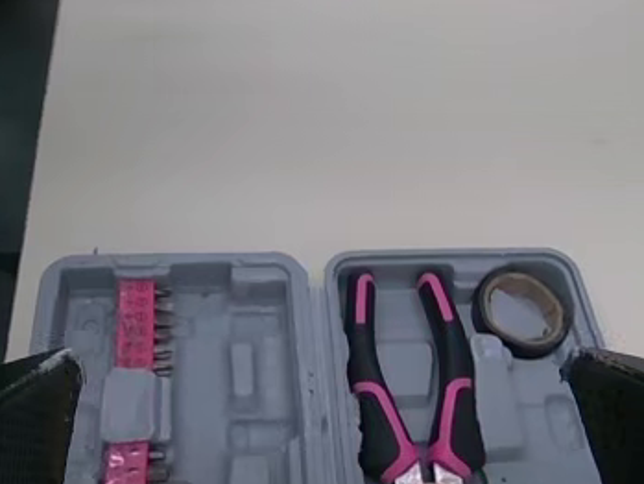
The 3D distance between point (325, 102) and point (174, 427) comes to 19.6 centimetres.
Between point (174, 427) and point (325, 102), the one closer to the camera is point (174, 427).
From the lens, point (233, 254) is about 30.0 centimetres away.
